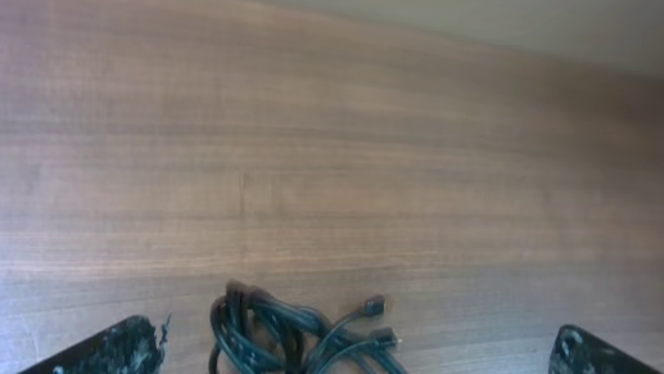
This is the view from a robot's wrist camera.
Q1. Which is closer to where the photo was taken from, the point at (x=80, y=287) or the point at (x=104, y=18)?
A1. the point at (x=80, y=287)

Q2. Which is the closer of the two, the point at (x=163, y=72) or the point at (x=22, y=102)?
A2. the point at (x=22, y=102)

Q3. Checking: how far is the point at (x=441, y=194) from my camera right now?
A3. 46.1 cm

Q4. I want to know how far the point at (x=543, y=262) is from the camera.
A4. 44.6 cm

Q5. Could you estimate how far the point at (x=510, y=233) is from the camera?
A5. 45.7 cm

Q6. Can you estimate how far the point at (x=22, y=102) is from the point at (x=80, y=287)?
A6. 18.9 cm

